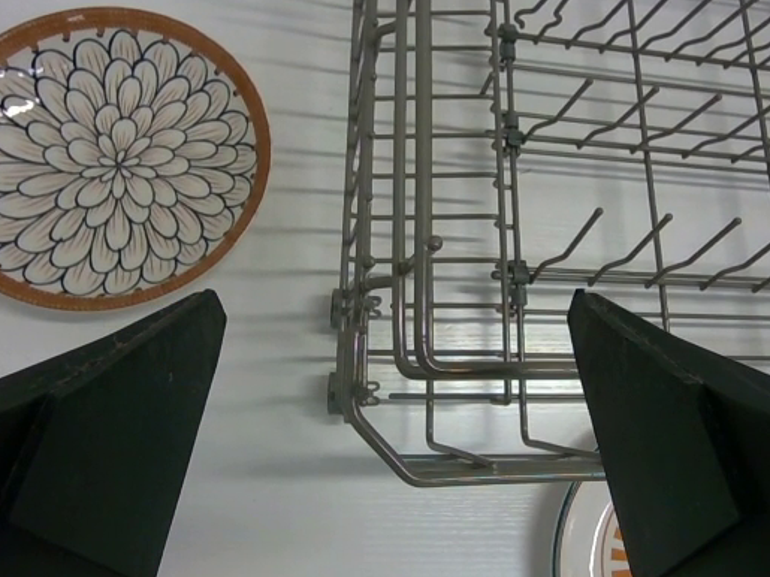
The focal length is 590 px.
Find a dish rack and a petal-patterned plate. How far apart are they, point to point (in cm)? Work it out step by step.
Dish rack: at (628, 73), depth ≈ 48.4 cm
Petal-patterned plate: at (103, 144), depth ≈ 39.2 cm
Difference in the image plane ≈ 39.3 cm
Depth difference = 48.4 − 39.2 = 9.2 cm
Distance = √(difference in the image plane² + depth difference²) = √(39.3² + 9.2²) = 40.4 cm
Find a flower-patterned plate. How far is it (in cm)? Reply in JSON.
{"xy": [588, 543], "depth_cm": 38.4}
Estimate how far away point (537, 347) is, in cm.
40.4
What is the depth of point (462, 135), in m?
0.430
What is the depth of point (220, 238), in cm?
39.1
